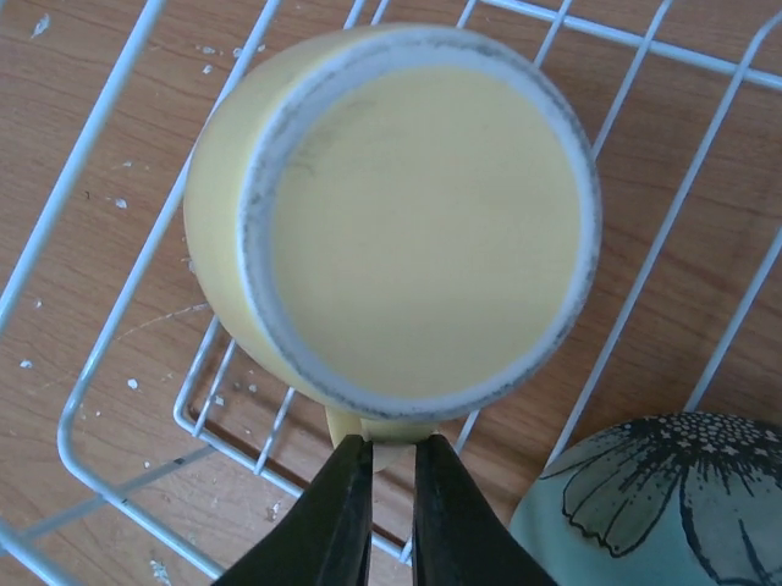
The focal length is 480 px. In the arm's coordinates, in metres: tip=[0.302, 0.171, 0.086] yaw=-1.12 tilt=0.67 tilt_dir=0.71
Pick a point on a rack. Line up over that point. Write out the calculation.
Rack: pixel (704, 61)
Where the gripper would land: (398, 453)
Offset right in the picture: about 0.096 m
Offset up in the picture: about 0.122 m
Picture right, in the arm's axes = (cos(yaw), sin(yaw)) = (cos(-1.12), sin(-1.12)) = (0.436, -0.900)
Picture up, in the arm's axes = (-sin(yaw), cos(yaw)) = (0.900, 0.436)
Move = offset right * picture right + offset up * picture up = 0.096 * (0.436, -0.900) + 0.122 * (0.900, 0.436) = (0.152, -0.033) m
New position = tip + move = (0.302, 0.171) + (0.152, -0.033) = (0.454, 0.138) m
Distance to move = sqrt(0.152^2 + (-0.033)^2) = 0.156 m
Lined up already (within 0.02 m)? 0.156 >= 0.02, so no
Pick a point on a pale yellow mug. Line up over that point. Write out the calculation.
Pale yellow mug: pixel (392, 194)
Where the gripper would land: (398, 453)
Offset right in the picture: about 0.006 m
Offset up in the picture: about 0.043 m
Picture right, in the arm's axes = (cos(yaw), sin(yaw)) = (cos(-1.12), sin(-1.12)) = (0.436, -0.900)
Picture up, in the arm's axes = (-sin(yaw), cos(yaw)) = (0.900, 0.436)
Move = offset right * picture right + offset up * picture up = 0.006 * (0.436, -0.900) + 0.043 * (0.900, 0.436) = (0.041, 0.013) m
New position = tip + move = (0.302, 0.171) + (0.041, 0.013) = (0.343, 0.184) m
Distance to move = sqrt(0.041^2 + 0.013^2) = 0.043 m
Lined up already (within 0.02 m)? 0.043 >= 0.02, so no
